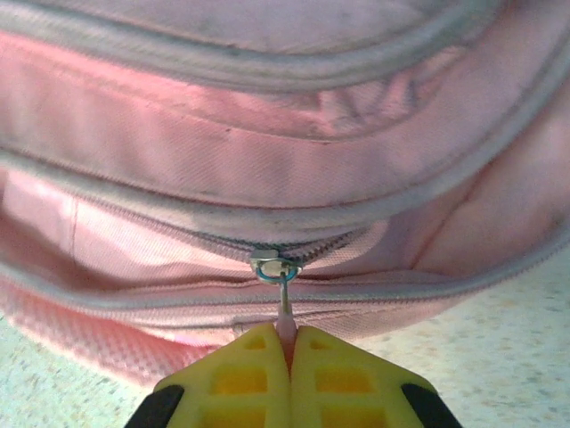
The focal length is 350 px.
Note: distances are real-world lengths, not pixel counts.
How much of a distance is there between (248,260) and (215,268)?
1.3 cm

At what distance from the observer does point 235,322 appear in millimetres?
115

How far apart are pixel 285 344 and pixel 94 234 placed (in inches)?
3.11

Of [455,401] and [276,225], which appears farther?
[455,401]

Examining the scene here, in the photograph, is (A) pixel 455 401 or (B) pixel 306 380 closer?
(B) pixel 306 380

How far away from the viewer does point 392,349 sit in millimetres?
169

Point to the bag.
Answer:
(267,143)

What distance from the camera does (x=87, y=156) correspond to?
0.114 metres

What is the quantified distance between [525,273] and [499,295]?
0.049 ft

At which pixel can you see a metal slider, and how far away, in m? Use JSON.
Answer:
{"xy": [274, 265], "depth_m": 0.104}

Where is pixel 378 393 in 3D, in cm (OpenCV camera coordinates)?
(1.6, 3.1, 6.1)

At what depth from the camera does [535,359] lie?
0.506 feet

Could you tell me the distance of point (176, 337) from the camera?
12.6 cm

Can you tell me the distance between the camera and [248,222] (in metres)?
0.105

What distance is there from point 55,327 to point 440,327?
164 mm

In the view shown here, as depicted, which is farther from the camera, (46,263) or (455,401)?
(455,401)

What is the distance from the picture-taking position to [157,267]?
11.6 centimetres

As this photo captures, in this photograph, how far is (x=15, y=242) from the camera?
0.410ft

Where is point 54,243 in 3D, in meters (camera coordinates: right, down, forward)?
(-0.084, 0.009, 0.125)
